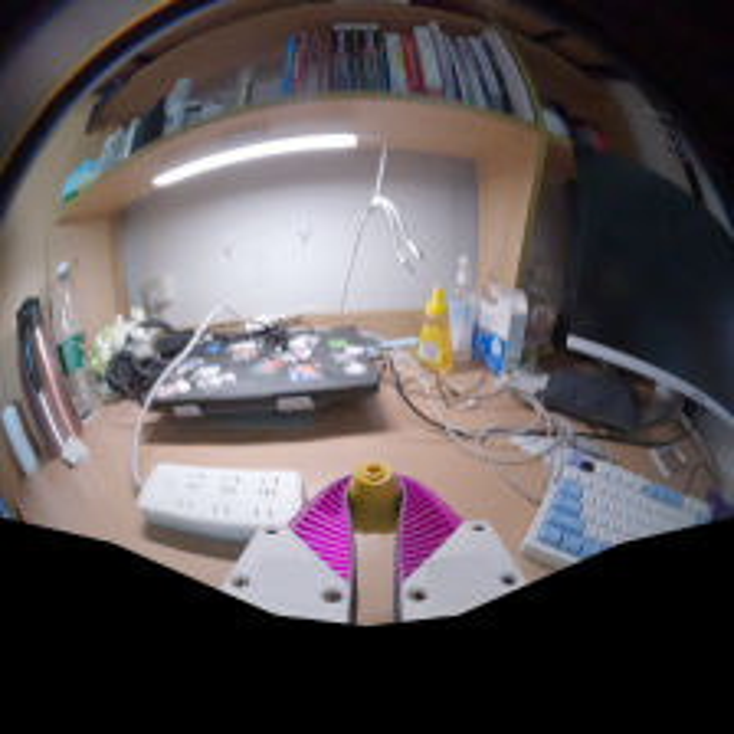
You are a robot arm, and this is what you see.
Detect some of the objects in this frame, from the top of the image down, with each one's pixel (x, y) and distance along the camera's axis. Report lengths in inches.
clear plastic water bottle: [463, 296]; 20.5 in
blue and white box: [499, 322]; 18.5 in
yellow bottle: [434, 352]; 19.3 in
black laptop with stickers: [312, 368]; 15.7 in
white power strip: [211, 502]; 8.3 in

